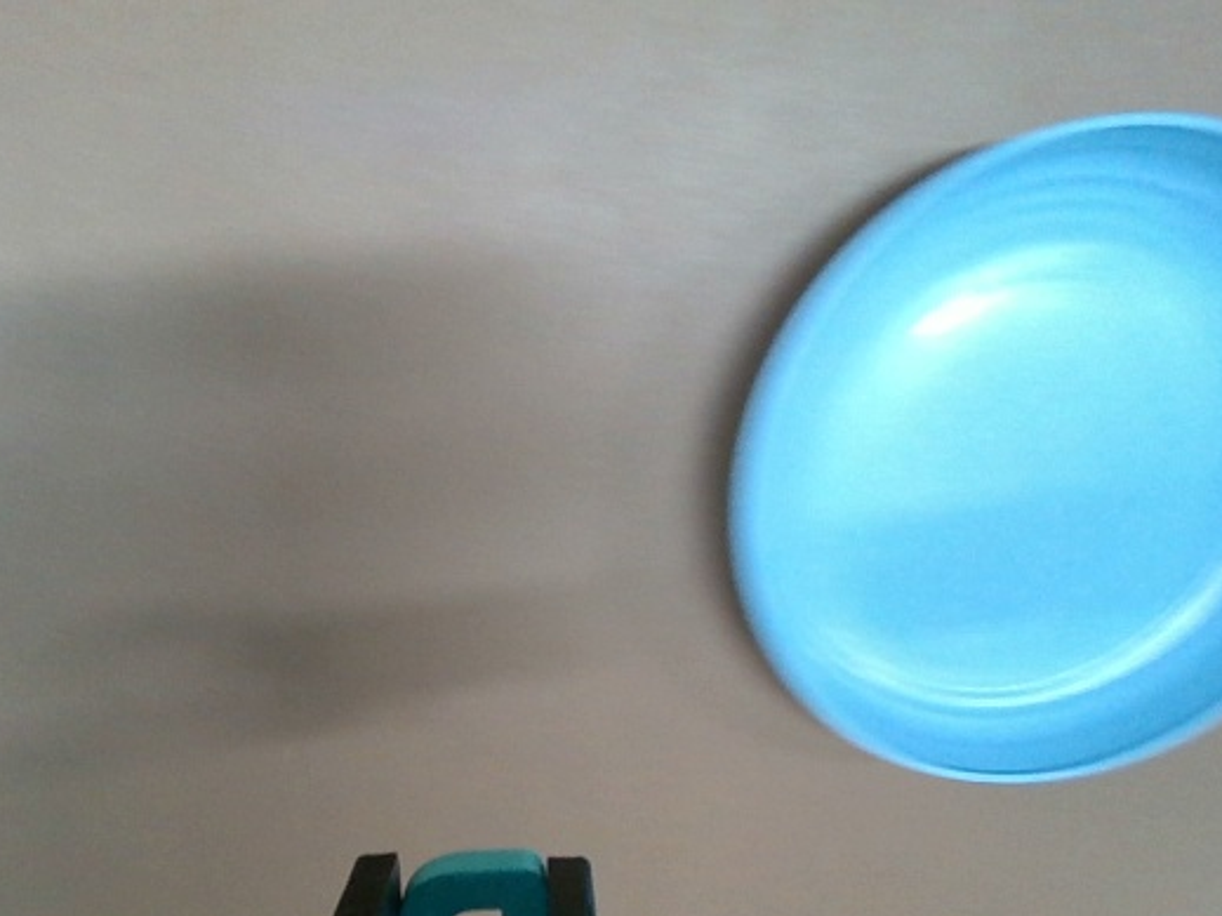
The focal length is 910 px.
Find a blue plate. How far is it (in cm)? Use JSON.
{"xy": [1006, 469], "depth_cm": 28.0}
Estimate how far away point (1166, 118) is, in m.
0.229
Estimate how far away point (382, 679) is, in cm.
30.0
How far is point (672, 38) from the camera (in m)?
0.242
